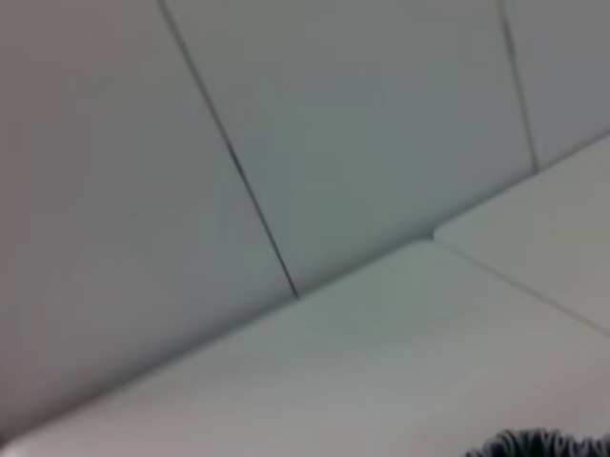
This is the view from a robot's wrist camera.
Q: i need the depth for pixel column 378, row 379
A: 0.569 meters
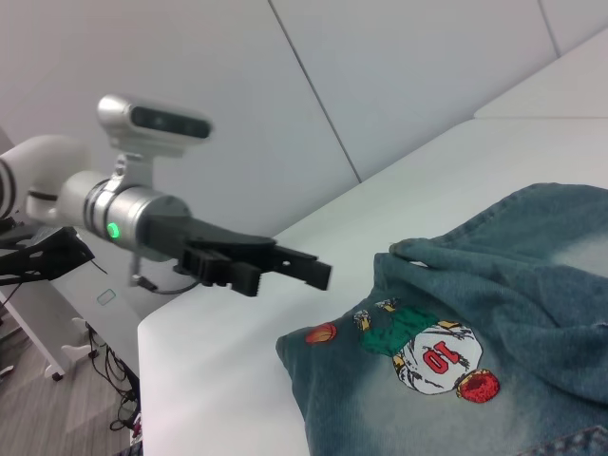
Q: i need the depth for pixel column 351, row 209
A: 0.805 meters
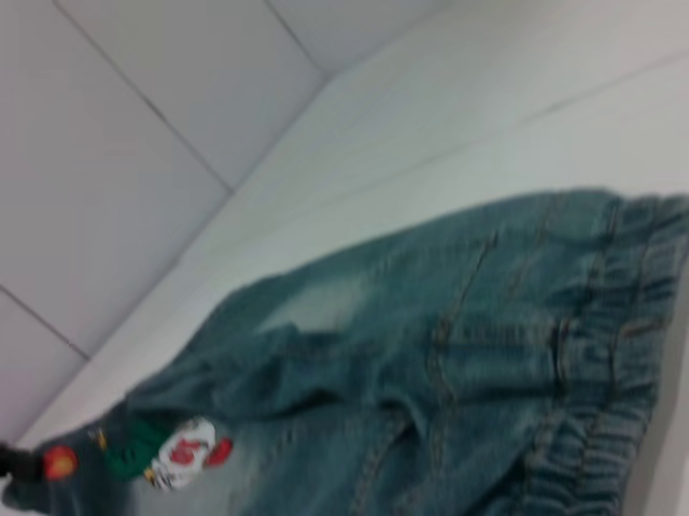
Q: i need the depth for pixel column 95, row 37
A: 1.039 meters
